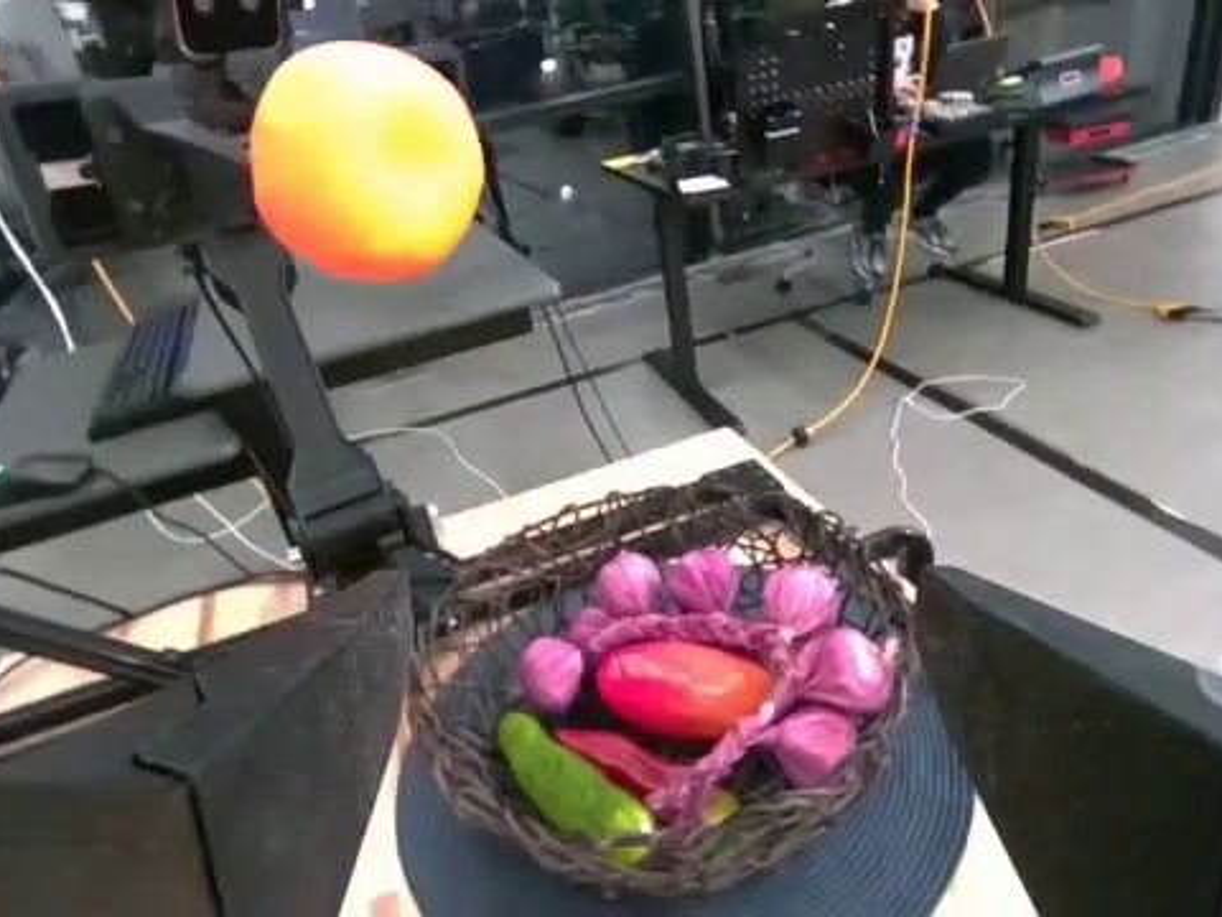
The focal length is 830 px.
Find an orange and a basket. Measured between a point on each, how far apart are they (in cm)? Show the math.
Orange: pixel (365, 159), depth ≈ 25.2 cm
Basket: pixel (658, 689), depth ≈ 52.0 cm
Difference in the image plane ≈ 26.1 cm
Depth difference = 52.0 − 25.2 = 26.8 cm
Straight-line distance = √(difference in the image plane² + depth difference²) = √(26.1² + 26.8²) = 37.4 cm
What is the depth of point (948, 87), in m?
2.615
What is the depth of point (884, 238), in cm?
331.9
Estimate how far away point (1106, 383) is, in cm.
252.7
